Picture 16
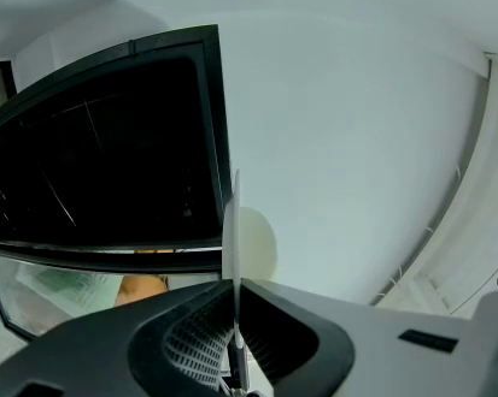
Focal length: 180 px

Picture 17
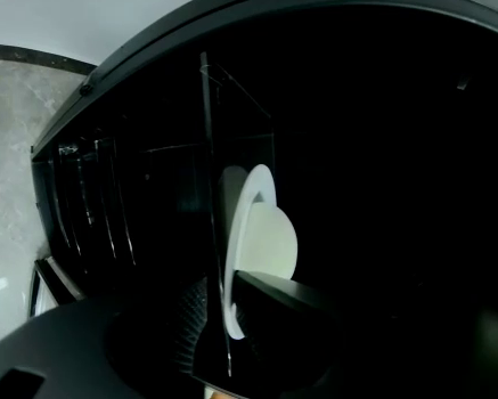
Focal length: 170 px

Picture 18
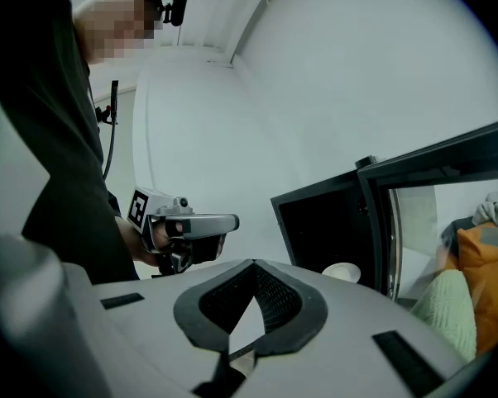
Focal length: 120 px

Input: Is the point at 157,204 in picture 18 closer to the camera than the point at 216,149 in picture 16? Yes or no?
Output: yes
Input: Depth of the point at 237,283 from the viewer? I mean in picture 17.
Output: 9.7 cm
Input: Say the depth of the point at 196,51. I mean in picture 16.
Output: 18.0 cm
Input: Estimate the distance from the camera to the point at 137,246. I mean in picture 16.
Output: 33.1 cm
